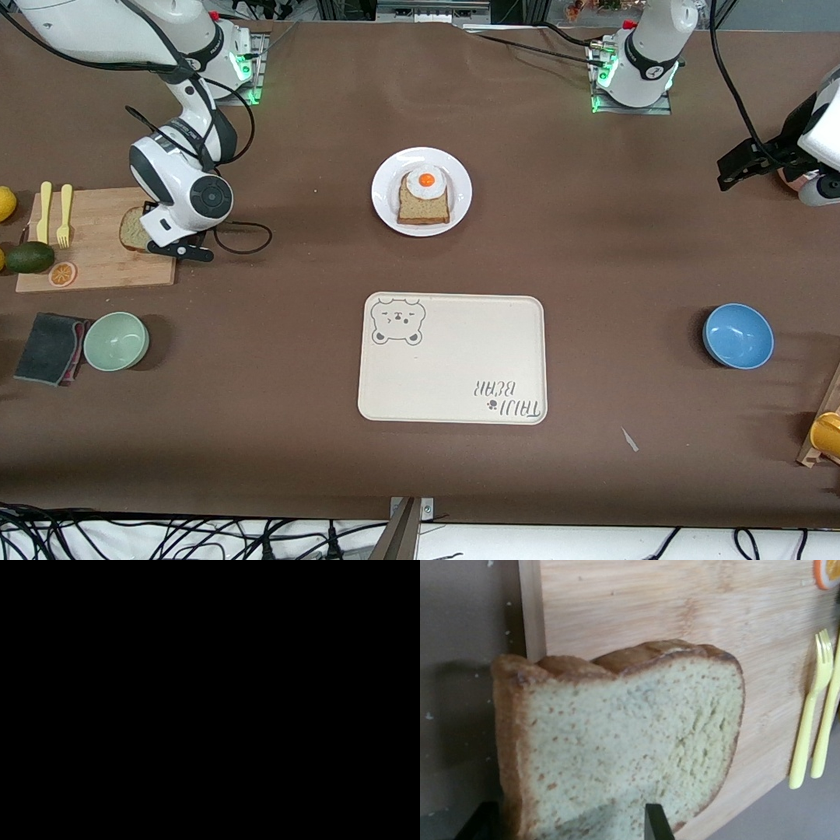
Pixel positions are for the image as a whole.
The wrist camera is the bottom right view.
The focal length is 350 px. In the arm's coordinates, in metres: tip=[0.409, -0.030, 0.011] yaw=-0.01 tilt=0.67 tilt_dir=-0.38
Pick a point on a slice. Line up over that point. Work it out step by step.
Slice: at (622, 744)
Going straight down, the gripper lands at: (574, 819)
Gap right in the picture ≈ 0.013 m
Gap up in the picture ≈ 0.042 m
Picture right, in the arm's axes = (cos(yaw), sin(yaw)) = (cos(-0.01), sin(-0.01)) = (1.000, -0.010)
Picture up, in the arm's axes = (-sin(yaw), cos(yaw)) = (0.010, 1.000)
Move = gap right · picture right + gap up · picture up = 0.013 · (1.000, -0.010) + 0.042 · (0.010, 1.000) = (0.013, 0.042) m
Goal = tip + move = (0.409, -0.030) + (0.013, 0.042) = (0.422, 0.012) m
Distance to move = √(0.013² + 0.042²) = 0.044 m
Lined up before the move (within 0.02 m)? 0.044 ≥ 0.02, so no
